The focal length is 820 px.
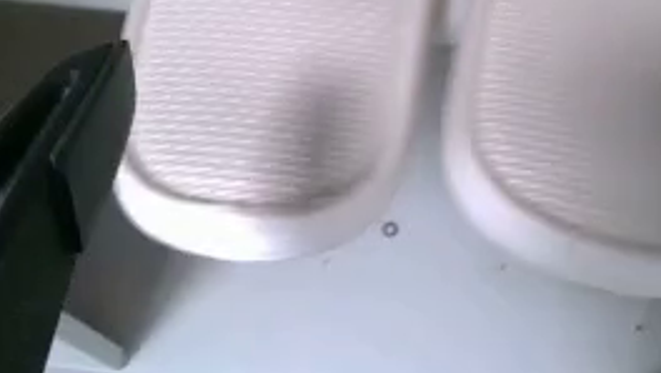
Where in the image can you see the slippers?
[567, 41]

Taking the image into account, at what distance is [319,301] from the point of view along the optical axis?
1.096 feet

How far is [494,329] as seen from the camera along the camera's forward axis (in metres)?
0.325

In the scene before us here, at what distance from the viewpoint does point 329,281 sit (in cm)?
33.6

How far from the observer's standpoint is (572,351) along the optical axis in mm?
320

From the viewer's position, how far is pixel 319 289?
33.5 cm

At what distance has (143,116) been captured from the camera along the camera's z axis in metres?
0.149

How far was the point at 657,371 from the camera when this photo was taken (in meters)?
0.316
